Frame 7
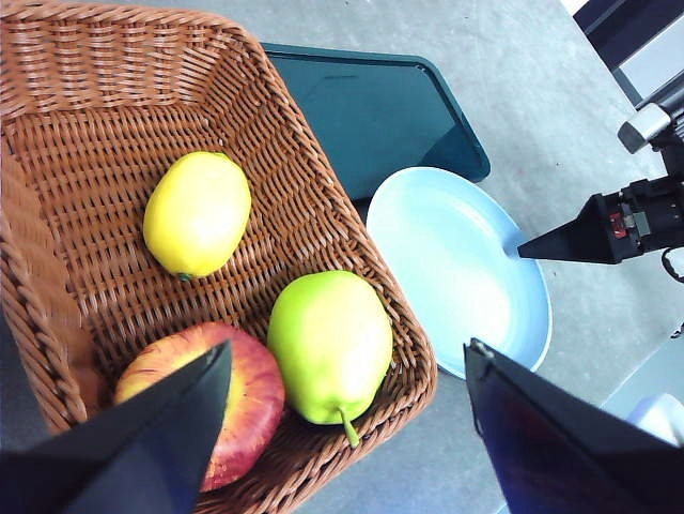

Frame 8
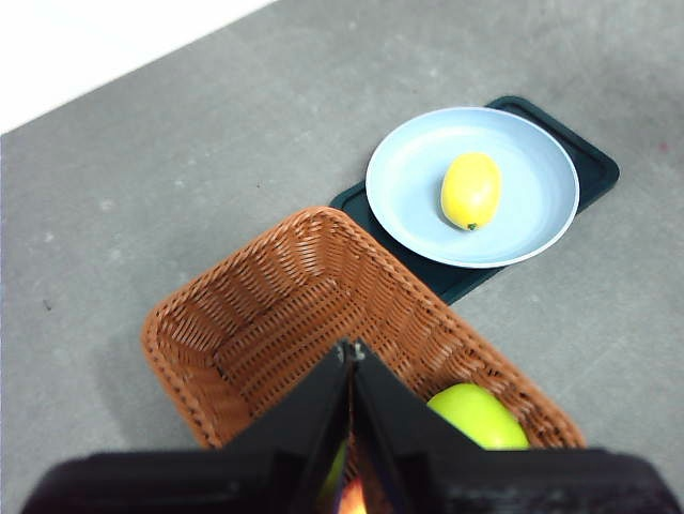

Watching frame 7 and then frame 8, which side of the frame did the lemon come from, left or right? Left
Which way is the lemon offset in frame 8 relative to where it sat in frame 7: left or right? Right
